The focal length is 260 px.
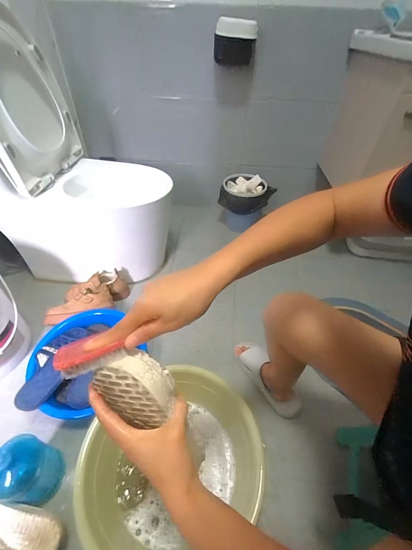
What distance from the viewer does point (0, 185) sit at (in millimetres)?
808

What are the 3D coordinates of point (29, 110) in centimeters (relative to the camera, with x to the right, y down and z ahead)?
(-59.6, -55.4, 86.9)

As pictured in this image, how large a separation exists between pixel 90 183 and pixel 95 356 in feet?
3.085

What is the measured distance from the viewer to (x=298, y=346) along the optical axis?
1.625ft

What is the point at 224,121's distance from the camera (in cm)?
131.7

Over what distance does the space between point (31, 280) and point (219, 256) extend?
42.63 inches

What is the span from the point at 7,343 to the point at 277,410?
0.830 m

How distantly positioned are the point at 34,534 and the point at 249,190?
50.51 inches

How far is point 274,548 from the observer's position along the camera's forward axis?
25.6 cm

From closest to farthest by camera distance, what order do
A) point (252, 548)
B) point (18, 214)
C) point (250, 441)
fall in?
1. point (252, 548)
2. point (250, 441)
3. point (18, 214)

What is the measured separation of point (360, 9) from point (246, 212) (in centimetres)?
77.3

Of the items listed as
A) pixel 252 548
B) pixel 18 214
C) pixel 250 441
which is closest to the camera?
pixel 252 548

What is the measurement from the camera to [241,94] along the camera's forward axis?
111.1cm

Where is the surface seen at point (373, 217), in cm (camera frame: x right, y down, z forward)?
(19.4, -6.6, 29.7)

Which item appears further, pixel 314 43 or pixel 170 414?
pixel 314 43

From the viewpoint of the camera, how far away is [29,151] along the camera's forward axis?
80.8 centimetres

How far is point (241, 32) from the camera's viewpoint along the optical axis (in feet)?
2.934

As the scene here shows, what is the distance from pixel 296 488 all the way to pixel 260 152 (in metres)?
1.597

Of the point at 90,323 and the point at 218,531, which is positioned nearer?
the point at 218,531

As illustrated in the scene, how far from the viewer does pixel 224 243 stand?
1321 mm

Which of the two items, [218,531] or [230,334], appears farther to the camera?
[230,334]

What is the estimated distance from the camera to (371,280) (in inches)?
43.40

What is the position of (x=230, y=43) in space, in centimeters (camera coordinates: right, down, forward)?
(8.8, -83.0, 92.2)
